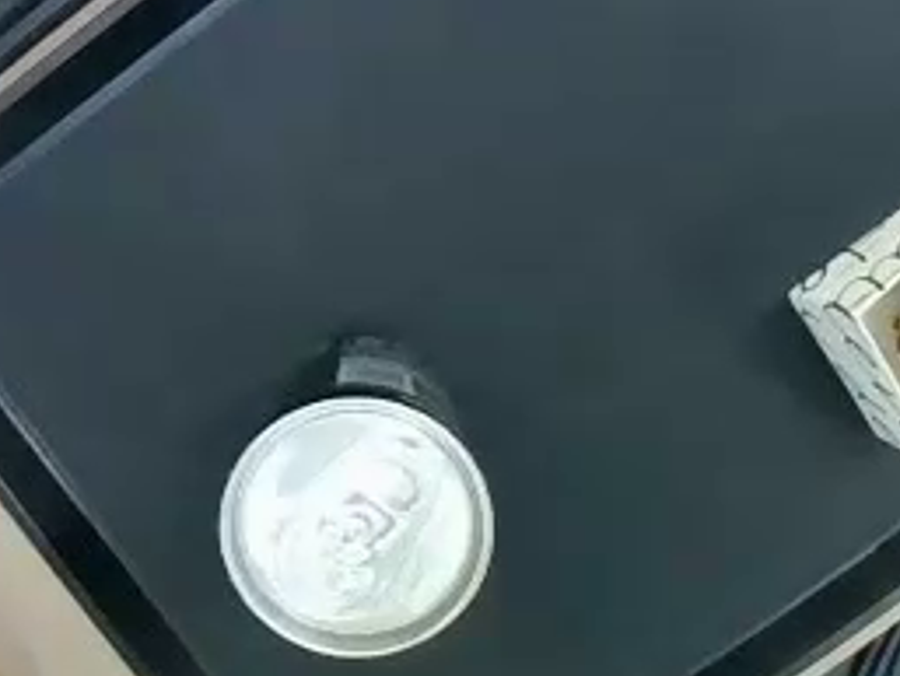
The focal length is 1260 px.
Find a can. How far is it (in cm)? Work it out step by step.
Location: (351, 523)
Opposite edges: (237, 587), (478, 467)
Apparent span = sqrt((478 - 237)^2 + (587 - 467)^2) = 269 px
Real span: about 5.5 cm
Distance = focal length * real span / apparent span = 1260 * 5.5 / 269 = 25.8 cm
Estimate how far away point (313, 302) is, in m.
0.355
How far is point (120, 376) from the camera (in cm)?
36.3
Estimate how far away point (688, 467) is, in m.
0.363
